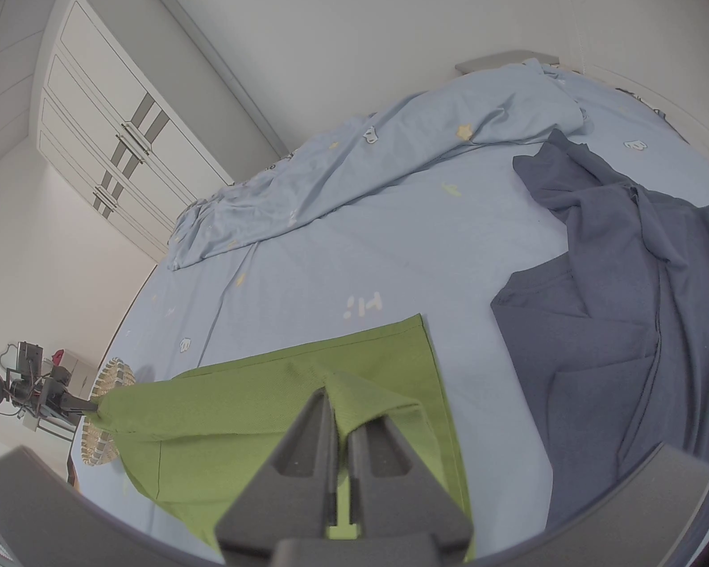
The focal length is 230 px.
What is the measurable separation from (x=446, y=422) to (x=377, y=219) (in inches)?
11.81

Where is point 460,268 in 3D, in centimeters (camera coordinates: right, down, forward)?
(12.2, -1.7, 25.3)

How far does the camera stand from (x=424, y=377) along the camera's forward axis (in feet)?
0.65

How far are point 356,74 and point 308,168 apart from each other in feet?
3.17

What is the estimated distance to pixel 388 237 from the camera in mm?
334

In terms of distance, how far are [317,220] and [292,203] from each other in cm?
8.3

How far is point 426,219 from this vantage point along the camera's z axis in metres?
0.32

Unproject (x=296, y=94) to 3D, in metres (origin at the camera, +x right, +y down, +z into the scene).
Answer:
(-0.326, -1.108, 1.072)

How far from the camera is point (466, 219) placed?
0.29 m

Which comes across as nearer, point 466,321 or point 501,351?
point 501,351

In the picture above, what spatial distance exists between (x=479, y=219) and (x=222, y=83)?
5.339ft

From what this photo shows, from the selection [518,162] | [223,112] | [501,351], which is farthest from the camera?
[223,112]

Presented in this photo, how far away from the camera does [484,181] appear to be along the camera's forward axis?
12.26 inches

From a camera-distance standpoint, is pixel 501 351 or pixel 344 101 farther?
pixel 344 101

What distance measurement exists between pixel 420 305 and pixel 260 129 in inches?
62.39

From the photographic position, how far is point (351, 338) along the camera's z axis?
26.0 cm

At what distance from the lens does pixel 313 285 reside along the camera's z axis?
34.4 cm

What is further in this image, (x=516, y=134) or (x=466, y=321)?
(x=516, y=134)

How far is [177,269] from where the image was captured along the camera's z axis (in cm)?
74.5

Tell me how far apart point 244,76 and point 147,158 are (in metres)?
0.75

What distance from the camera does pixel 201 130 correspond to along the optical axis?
0.85 m

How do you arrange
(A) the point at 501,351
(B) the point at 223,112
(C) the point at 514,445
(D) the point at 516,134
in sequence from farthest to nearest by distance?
(B) the point at 223,112
(D) the point at 516,134
(A) the point at 501,351
(C) the point at 514,445

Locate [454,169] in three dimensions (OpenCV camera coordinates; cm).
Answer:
(17.7, -19.5, 36.0)
